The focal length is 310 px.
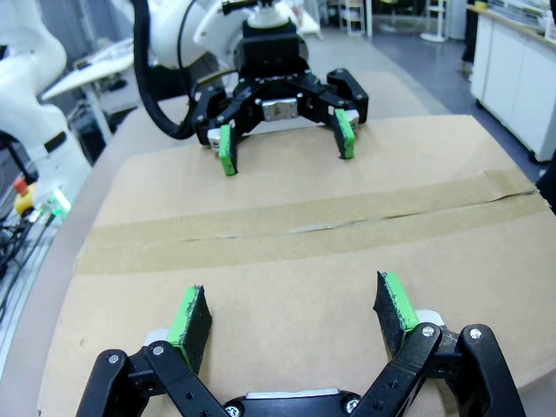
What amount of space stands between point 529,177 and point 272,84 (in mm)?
2054

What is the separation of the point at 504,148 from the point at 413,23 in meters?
3.411

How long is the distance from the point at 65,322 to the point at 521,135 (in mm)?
2532

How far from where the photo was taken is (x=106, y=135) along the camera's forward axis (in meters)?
1.603

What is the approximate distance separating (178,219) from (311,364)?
129 millimetres

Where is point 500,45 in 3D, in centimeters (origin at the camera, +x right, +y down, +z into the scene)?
(157.4, -120.6, 160.3)

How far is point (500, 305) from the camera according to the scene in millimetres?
127

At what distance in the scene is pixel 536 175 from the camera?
155.3 cm

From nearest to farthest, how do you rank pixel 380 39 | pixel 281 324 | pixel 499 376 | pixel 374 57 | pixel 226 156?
1. pixel 499 376
2. pixel 281 324
3. pixel 226 156
4. pixel 374 57
5. pixel 380 39

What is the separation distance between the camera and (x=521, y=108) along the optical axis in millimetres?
1650

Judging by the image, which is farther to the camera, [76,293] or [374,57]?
[374,57]

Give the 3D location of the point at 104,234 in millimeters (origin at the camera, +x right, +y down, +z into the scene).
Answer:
(-125, 14, 203)

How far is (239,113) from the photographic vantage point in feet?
0.811

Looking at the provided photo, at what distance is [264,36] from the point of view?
0.775 ft

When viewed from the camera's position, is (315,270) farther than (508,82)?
No

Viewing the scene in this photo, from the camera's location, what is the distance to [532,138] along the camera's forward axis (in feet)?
5.324

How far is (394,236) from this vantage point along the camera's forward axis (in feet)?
0.568
